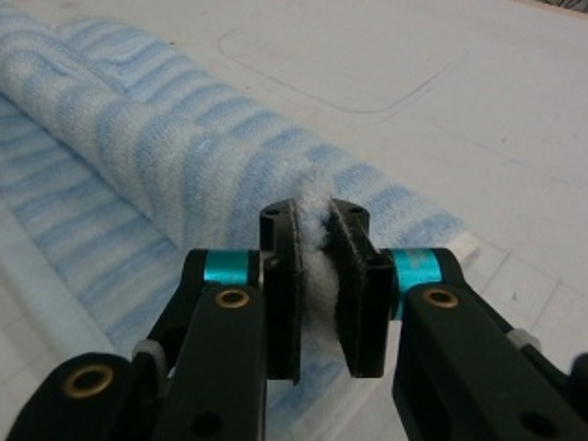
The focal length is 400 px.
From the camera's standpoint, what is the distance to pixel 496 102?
24.4 centimetres

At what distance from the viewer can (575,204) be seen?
190mm

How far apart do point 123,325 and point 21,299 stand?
0.160ft

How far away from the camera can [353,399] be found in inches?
4.69

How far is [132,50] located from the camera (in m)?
0.238

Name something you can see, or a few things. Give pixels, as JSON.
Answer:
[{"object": "towel", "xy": [106, 138]}]

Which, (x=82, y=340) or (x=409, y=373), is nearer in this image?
(x=409, y=373)

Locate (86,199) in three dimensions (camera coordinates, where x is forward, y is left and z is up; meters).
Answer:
(0.181, 0.096, 0.010)

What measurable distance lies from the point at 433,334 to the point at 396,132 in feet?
0.579

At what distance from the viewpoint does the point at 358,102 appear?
0.240 metres

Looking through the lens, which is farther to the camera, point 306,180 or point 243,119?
point 243,119

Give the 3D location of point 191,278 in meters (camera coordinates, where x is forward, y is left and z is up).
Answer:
(0.079, 0.020, -0.012)

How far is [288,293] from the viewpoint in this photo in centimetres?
7.7

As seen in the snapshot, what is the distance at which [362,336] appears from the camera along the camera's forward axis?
0.081 m

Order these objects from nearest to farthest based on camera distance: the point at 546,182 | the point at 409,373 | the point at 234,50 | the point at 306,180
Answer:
the point at 409,373 < the point at 306,180 < the point at 546,182 < the point at 234,50

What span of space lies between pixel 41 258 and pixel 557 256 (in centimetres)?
21.1

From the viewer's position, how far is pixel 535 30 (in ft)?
1.017

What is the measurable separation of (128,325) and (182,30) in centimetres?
24.6
